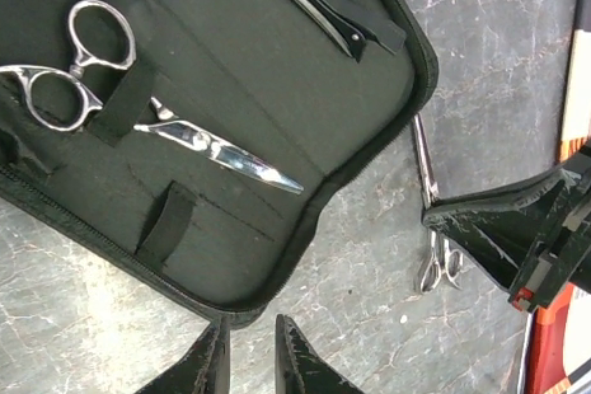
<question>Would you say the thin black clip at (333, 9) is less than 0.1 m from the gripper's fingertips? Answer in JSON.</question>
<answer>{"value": false}</answer>
